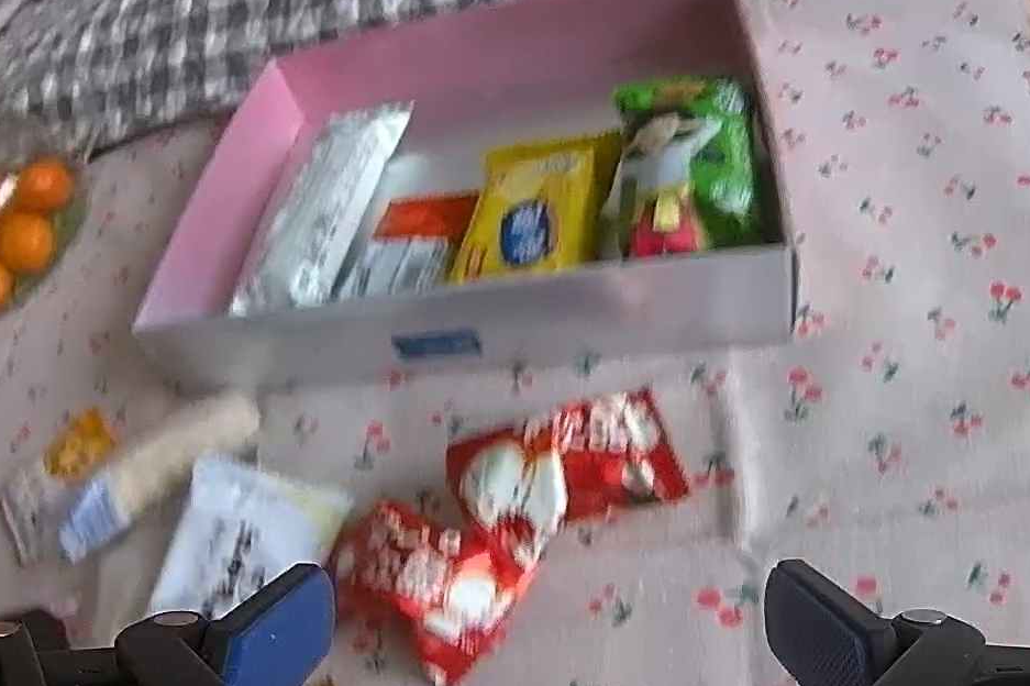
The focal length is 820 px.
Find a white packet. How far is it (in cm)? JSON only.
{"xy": [302, 245], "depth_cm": 32.2}
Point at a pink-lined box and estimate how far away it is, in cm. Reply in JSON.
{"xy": [534, 66], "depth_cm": 40.0}
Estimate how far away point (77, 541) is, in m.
0.28
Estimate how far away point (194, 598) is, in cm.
24.2
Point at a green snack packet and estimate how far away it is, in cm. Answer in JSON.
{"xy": [687, 180], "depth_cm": 26.5}
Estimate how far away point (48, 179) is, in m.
0.43
